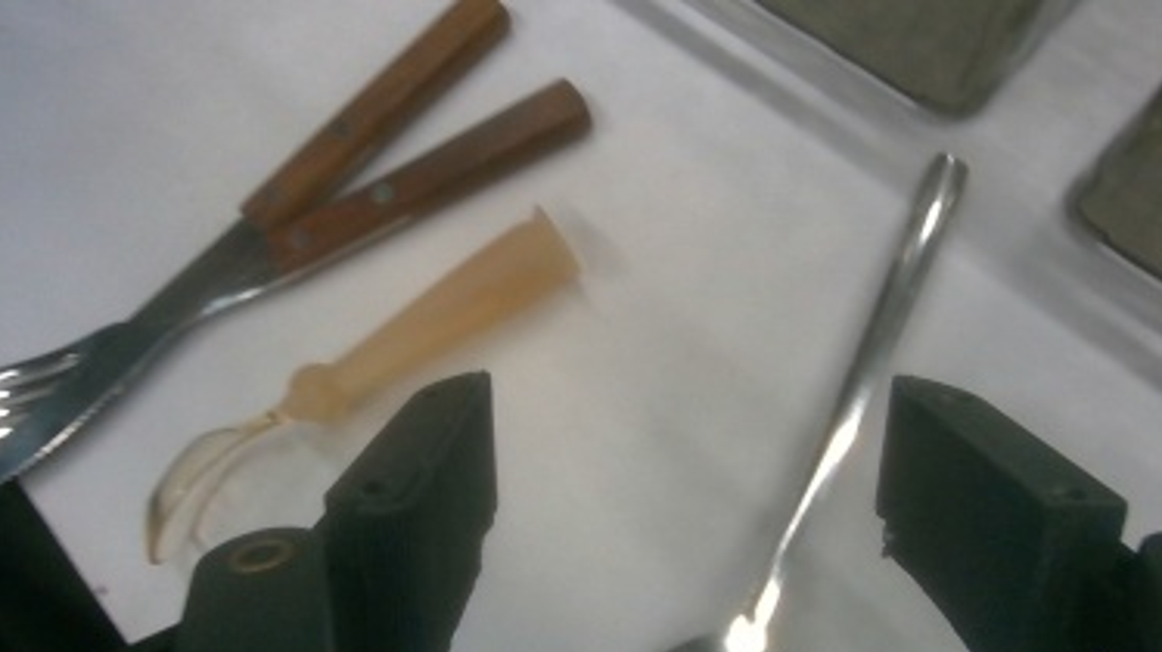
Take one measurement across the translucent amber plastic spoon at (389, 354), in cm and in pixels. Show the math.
Real span ≈ 11.8 cm
Edges: (147, 522), (561, 236)
Span in the image = √((561 - 147)² + (522 - 236)²) = 503 px
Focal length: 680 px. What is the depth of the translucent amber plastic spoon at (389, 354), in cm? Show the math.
Distance from the camera = focal length · real span / span in the image = 680 · 11.8 / 503 = 16.0 cm
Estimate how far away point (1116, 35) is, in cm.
18.3
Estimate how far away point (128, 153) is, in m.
0.215
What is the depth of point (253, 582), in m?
0.062
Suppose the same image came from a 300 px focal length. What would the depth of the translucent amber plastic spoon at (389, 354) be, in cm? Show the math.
Distance from the camera = focal length · real span / span in the image = 300 · 11.8 / 503 = 7.0 cm
